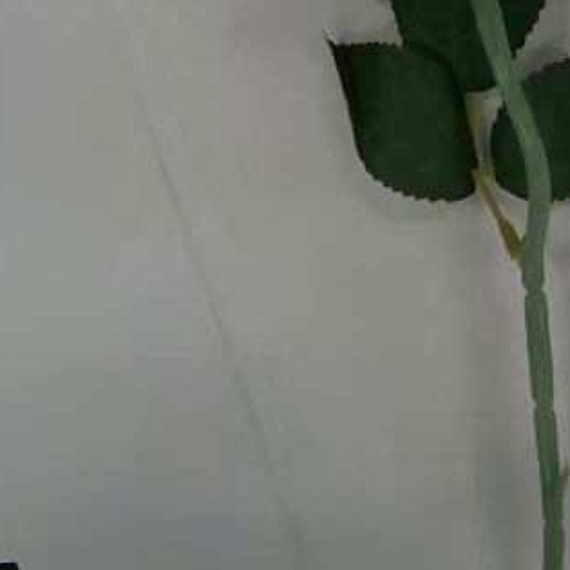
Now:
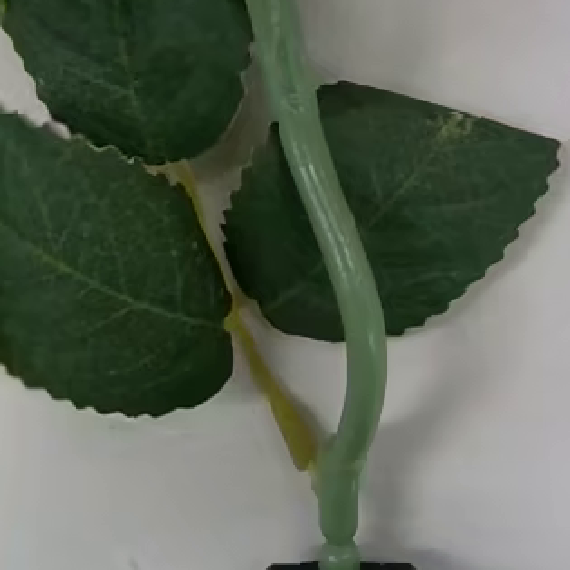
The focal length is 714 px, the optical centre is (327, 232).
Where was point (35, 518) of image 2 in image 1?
[393, 319]
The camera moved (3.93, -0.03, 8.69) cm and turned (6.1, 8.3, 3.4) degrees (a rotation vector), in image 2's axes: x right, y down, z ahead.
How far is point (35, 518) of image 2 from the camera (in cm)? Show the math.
In image 1: (393, 319)
Lens distortion: small
With the camera's turn undone = (393, 319) rotated by (-6.1, -8.3, -3.4) degrees = (297, 396)
Parallax in x = 297 - 35 = 262 px
Pixels from centre = 297 - 327 = -30 px
Depth = (focal length · move right - pixels from centre · move ahead) / parallax = (714 · 3.93 - (-30) · 8.69) / 262 = (2806.02 - (-260.7)) / 262 = 3066.72 / 262 = 11.7 cm
